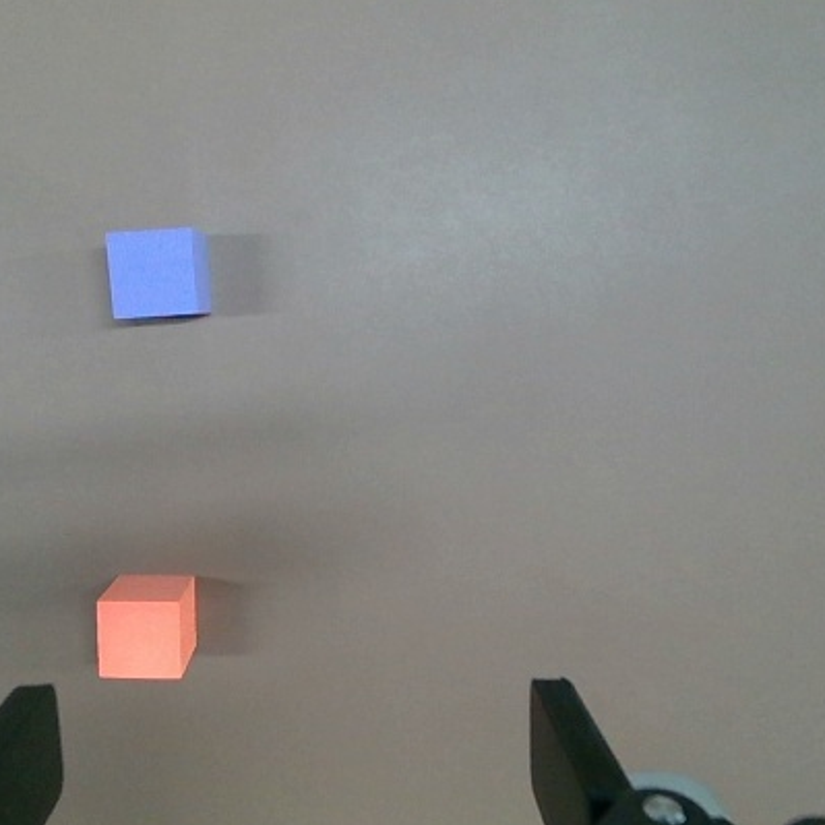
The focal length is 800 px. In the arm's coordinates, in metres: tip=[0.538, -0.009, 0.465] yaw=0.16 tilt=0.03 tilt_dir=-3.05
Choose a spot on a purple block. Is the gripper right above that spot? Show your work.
Purple block: pixel (156, 276)
Where the gripper would land: (344, 412)
Gap right in the image ≈ -0.127 m
Gap up in the image ≈ 0.105 m
Image right, in the arm's axes = (cos(yaw), sin(yaw)) = (cos(0.16), sin(0.16)) = (0.987, 0.159)
Image up, in the arm's axes = (-sin(yaw), cos(yaw)) = (-0.159, 0.987)
Move = gap right × image right + gap up × image up = -0.127 × (0.987, 0.159) + 0.105 × (-0.159, 0.987) = (-0.142, 0.083) m
Target = tip + move = (0.538, -0.009) + (-0.142, 0.083) = (0.396, 0.074) m
Distance to move = √((-0.142)² + 0.083²) = 0.164 m
Lined up (within 0.02 m)? 0.164 ≥ 0.02, so no
